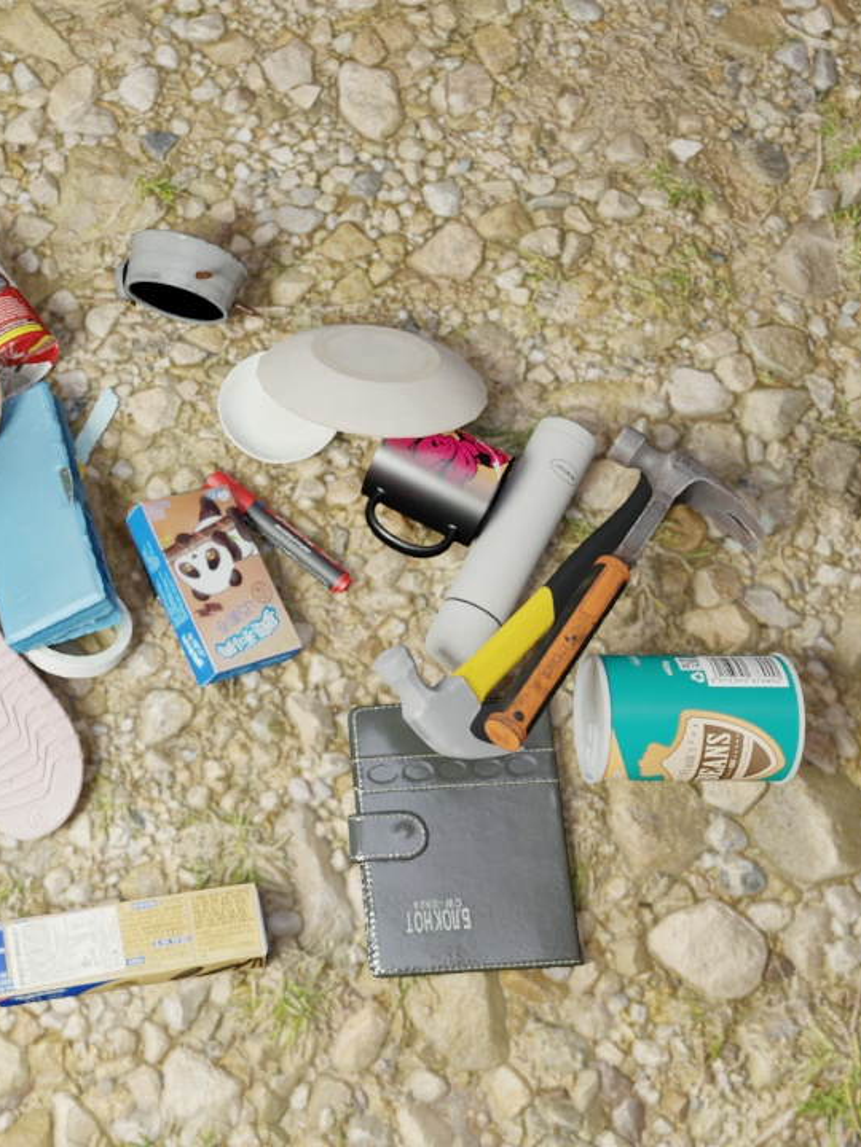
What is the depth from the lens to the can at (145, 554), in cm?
119.2
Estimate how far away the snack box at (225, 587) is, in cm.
116.0
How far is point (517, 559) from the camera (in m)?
1.153
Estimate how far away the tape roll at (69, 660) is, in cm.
115.9
